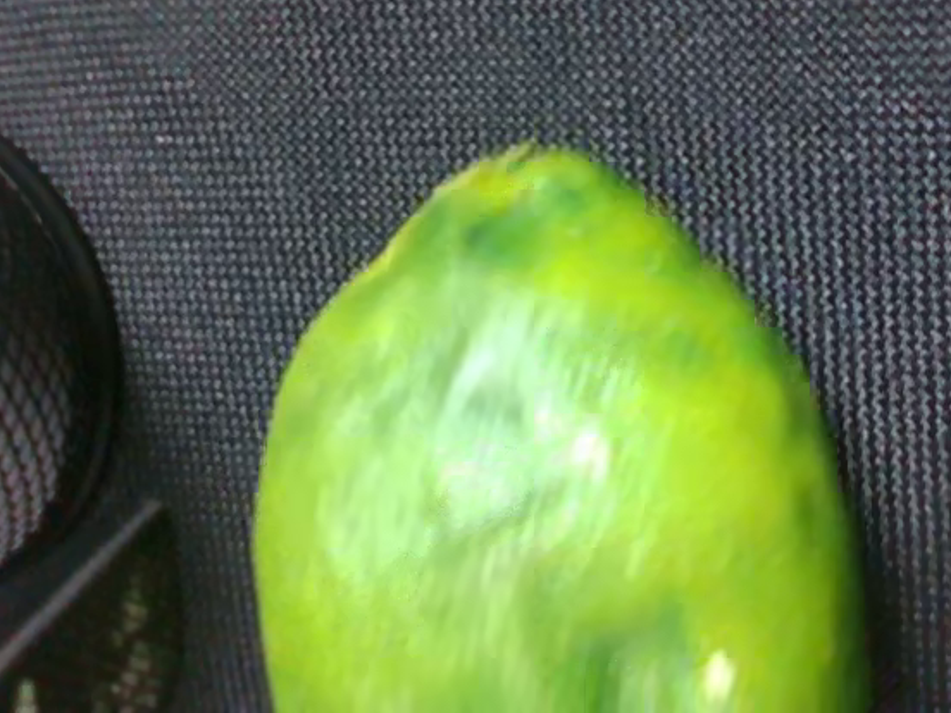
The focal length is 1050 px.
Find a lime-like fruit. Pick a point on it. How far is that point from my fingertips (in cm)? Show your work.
Where the fingertips would meet: pixel (559, 562), depth ~ 12.0 cm
Lime-like fruit: pixel (552, 457), depth ~ 9.0 cm
Forward = object depth - fingertip depth = 9.0 - 12.0 = -3.0 cm
Right of the fingertips ~ -0.1 cm
Down from the fingertips ~ -1.6 cm
Straight-line distance = sqrt(forward**2 + right**2 + down**2) = sqrt((-3.0)**2 + (-0.1)**2 + (-1.6)**2) = 3.4 cm
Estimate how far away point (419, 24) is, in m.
0.141
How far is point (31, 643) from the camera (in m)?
0.093
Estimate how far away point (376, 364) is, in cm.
9.5
